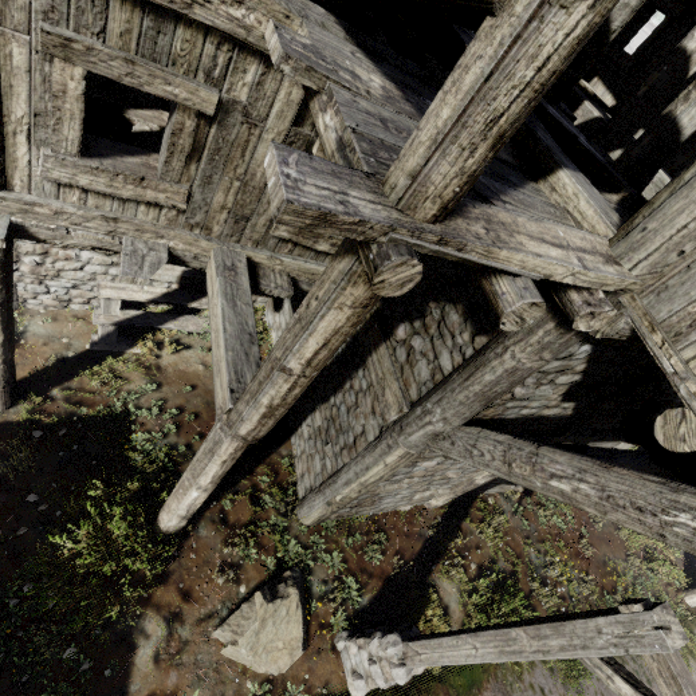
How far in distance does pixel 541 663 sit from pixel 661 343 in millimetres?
7230

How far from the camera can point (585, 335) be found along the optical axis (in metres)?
3.80

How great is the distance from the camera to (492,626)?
4.80 metres

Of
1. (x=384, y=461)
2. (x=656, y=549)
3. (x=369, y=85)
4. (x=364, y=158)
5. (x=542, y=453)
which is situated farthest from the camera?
(x=656, y=549)

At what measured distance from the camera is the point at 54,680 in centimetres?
540

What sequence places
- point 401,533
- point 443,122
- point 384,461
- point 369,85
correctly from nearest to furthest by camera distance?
1. point 443,122
2. point 369,85
3. point 384,461
4. point 401,533

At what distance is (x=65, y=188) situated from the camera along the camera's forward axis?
4.46 meters

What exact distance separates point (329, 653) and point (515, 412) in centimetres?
467

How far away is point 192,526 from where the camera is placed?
6.91 meters

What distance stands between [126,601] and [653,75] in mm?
12063

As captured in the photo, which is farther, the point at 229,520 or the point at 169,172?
the point at 229,520

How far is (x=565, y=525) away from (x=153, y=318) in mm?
10129

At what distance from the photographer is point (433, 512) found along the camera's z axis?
862cm

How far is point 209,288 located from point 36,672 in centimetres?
525

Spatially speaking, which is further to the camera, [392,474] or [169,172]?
[392,474]

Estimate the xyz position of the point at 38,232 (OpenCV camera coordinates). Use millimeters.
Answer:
(-3384, -1260, 4672)

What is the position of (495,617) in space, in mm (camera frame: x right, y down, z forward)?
(2629, 4806, 7695)

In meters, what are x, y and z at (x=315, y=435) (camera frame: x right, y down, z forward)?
(-0.56, 1.52, 7.48)

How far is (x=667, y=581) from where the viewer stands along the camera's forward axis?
10.1 metres

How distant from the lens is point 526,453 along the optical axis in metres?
4.10

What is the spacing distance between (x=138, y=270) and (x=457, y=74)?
4.11 meters

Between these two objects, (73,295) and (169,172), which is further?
(73,295)

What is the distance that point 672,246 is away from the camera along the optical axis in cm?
312
